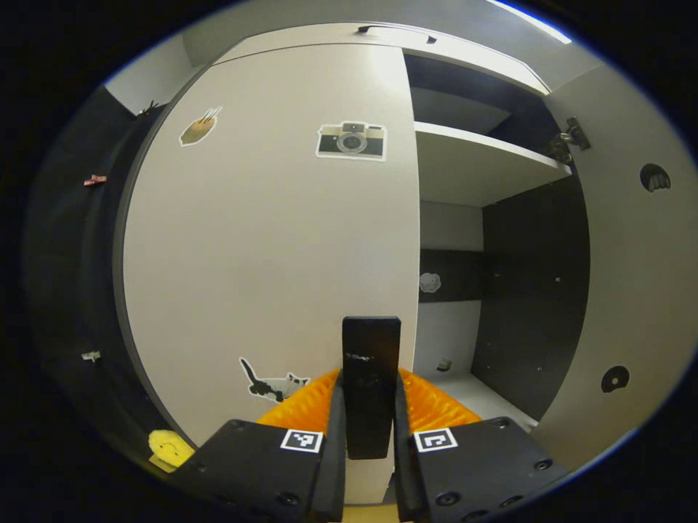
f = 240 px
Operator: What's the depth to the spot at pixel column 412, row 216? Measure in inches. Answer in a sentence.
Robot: Seen from the camera, the spot at pixel column 412, row 216 lies at a depth of 5.7 inches.
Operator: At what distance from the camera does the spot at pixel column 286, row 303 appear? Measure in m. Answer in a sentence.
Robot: The distance between the lens and the spot at pixel column 286, row 303 is 0.143 metres.
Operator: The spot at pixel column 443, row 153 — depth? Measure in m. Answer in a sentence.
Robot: The spot at pixel column 443, row 153 appears at a camera distance of 0.225 metres.
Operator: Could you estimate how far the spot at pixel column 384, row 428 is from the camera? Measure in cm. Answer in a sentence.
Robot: The distance from the camera to the spot at pixel column 384, row 428 is 11.3 centimetres.
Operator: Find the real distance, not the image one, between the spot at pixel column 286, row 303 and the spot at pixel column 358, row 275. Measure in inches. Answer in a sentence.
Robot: The actual distance between the spot at pixel column 286, row 303 and the spot at pixel column 358, row 275 is close to 2.0 inches.
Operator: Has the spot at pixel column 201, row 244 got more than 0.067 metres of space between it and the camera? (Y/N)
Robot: Y
